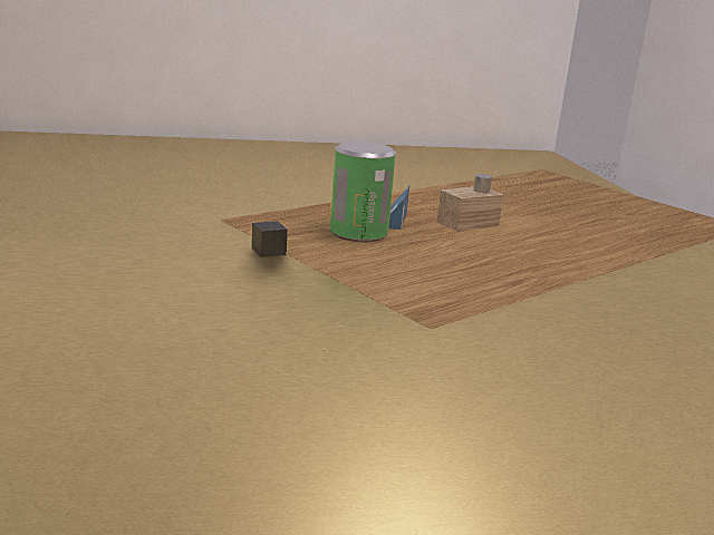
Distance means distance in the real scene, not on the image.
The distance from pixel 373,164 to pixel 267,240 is 15.6 centimeters.
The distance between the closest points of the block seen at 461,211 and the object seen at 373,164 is 9.3 centimeters.
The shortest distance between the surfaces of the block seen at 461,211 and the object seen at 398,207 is 4.3 centimeters.
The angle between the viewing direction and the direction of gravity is 69 degrees.
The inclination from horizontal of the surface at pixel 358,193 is 90 degrees.
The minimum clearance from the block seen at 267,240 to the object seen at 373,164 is 8.2 centimeters.
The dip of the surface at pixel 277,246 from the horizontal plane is 90 degrees.
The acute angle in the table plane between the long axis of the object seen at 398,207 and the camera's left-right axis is 81 degrees.
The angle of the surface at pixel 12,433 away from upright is 90 degrees.
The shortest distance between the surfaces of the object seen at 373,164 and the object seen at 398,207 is 0.6 centimeters.
